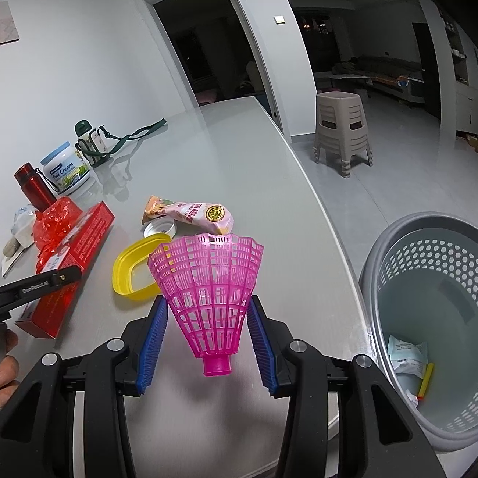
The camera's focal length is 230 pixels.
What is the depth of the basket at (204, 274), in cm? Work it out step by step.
True size: about 4.4 cm
Edges: (161, 289), (245, 311)
Size in pixels = sqrt((245 - 161)^2 + (311 - 289)^2) = 87 px
Distance = focal length * true size / size in pixels = 230 * 4.4 / 87 = 11.6 cm
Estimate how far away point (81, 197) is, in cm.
54.3
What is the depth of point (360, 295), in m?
0.137
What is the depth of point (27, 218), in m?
0.444
